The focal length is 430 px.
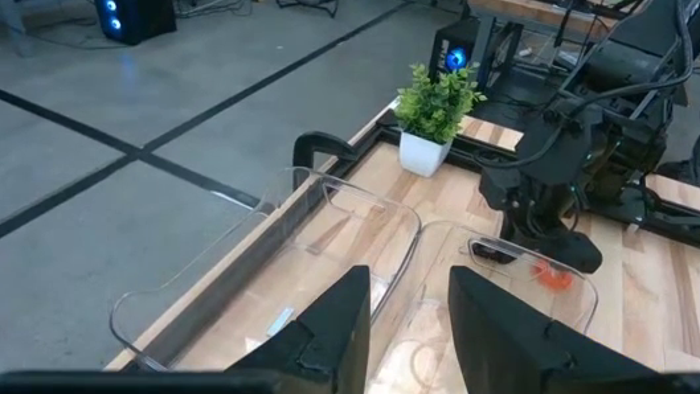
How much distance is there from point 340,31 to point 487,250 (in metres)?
3.712

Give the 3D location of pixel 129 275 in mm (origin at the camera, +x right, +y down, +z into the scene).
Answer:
(-792, 284, 1565)

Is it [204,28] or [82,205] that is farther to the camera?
[204,28]

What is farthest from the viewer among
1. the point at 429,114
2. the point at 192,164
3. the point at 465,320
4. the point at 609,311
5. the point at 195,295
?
the point at 192,164

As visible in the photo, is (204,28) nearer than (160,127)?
No

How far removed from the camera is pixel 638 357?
437mm

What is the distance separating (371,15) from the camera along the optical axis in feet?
14.325

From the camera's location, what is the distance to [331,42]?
12.036ft

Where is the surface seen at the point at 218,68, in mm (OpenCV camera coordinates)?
(-909, -897, 3067)

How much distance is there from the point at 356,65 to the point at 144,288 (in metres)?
2.369

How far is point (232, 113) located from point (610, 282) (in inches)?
93.66

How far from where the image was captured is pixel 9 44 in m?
3.066

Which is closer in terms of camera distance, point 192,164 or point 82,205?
point 82,205

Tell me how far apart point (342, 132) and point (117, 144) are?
1166 mm

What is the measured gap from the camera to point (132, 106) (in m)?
2.552

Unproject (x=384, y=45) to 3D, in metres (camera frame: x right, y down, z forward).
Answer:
(0.301, -1.302, 3.723)

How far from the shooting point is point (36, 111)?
7.883 ft

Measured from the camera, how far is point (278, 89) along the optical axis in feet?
9.449

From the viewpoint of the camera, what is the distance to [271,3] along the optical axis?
4.385 metres

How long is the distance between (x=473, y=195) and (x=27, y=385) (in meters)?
0.648

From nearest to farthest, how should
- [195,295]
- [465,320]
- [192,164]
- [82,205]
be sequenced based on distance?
[465,320] < [195,295] < [82,205] < [192,164]

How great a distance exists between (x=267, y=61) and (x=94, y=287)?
2195 mm

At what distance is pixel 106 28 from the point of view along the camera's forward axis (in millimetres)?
3325
